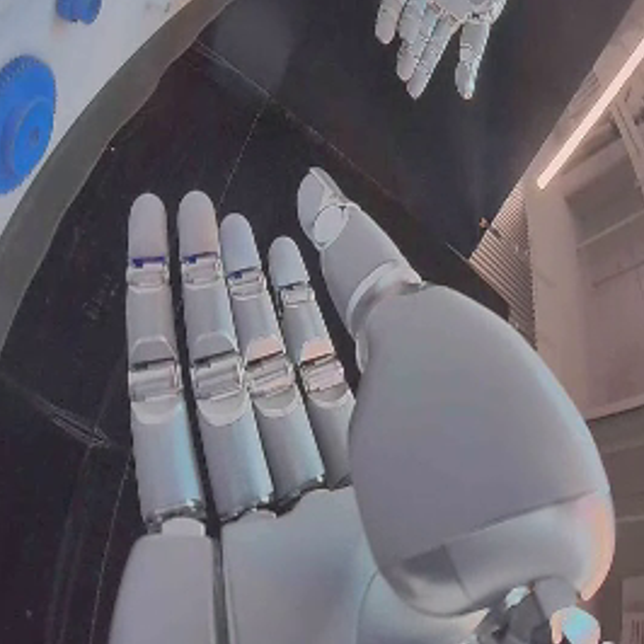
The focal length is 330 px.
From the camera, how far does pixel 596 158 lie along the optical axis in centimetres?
194.1

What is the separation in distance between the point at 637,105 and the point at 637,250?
43.91 inches

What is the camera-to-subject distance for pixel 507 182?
1198 millimetres

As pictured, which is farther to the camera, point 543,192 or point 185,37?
point 543,192

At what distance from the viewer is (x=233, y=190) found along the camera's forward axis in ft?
2.445

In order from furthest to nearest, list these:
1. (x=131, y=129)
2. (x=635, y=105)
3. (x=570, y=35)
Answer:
(x=635, y=105)
(x=570, y=35)
(x=131, y=129)

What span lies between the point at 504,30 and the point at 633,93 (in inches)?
90.82

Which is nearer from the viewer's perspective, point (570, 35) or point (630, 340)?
point (570, 35)

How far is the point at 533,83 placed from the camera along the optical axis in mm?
937

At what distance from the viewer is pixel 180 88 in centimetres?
70.4

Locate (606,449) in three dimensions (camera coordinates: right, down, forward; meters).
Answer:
(1.653, 0.666, 1.407)

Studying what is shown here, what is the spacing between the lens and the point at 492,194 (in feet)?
3.966

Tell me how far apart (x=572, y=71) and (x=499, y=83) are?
33.6 cm

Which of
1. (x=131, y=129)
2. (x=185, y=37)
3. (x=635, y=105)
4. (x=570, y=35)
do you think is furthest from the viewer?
(x=635, y=105)

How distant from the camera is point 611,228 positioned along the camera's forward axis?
1941 millimetres

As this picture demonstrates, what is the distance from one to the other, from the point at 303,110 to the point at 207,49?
30.9 cm

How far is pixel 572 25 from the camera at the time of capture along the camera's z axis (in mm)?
774

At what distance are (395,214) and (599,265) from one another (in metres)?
2.369

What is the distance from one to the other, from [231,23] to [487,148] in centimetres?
101.4

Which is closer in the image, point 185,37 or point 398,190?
point 185,37

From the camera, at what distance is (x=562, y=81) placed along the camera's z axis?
90.3cm

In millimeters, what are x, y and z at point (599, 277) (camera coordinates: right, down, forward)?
(2304, -270, 2064)

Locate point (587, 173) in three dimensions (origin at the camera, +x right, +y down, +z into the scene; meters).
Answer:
(2.198, -1.000, 2.009)
